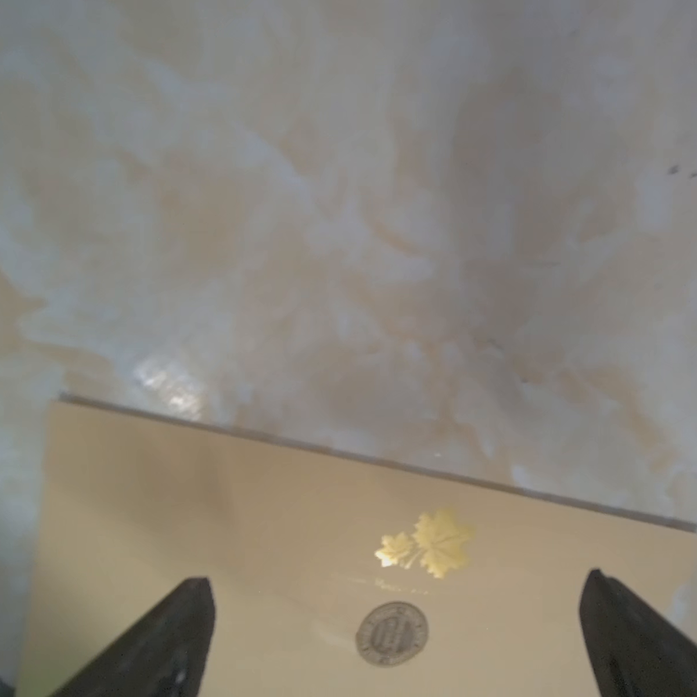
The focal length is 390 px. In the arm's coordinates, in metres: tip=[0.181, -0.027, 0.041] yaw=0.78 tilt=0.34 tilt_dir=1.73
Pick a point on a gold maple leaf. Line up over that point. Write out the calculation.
Gold maple leaf: pixel (426, 541)
Spot straight below the gripper: (368, 516)
Gap right in the picture ≈ 0.019 m
Gap up in the picture ≈ -0.011 m
Picture right, in the arm's axes = (cos(yaw), sin(yaw)) = (cos(0.78), sin(0.78)) = (0.711, 0.703)
Picture up, in the arm's axes = (-sin(yaw), cos(yaw)) = (-0.703, 0.711)
Move = gap right × picture right + gap up × picture up = 0.019 × (0.711, 0.703) + (-0.011) × (-0.703, 0.711) = (0.021, 0.006) m
New position = tip + move = (0.181, -0.027) + (0.021, 0.006) = (0.202, -0.021) m
Distance to move = √(0.021² + 0.006²) = 0.022 m
Lined up already (within 0.02 m)? 0.022 ≥ 0.02, so no
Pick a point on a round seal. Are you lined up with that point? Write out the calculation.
Round seal: pixel (391, 633)
Spot straight below the gripper: (368, 516)
Gap right in the picture ≈ 0.007 m
Gap up in the picture ≈ -0.043 m
Picture right, in the arm's axes = (cos(yaw), sin(yaw)) = (cos(0.78), sin(0.78)) = (0.711, 0.703)
Picture up, in the arm's axes = (-sin(yaw), cos(yaw)) = (-0.703, 0.711)
Move = gap right × picture right + gap up × picture up = 0.007 × (0.711, 0.703) + (-0.043) × (-0.703, 0.711) = (0.035, -0.026) m
New position = tip + move = (0.181, -0.027) + (0.035, -0.026) = (0.216, -0.053) m
Distance to move = √(0.035² + (-0.026)²) = 0.044 m
Lined up (within 0.02 m)? 0.044 ≥ 0.02, so no
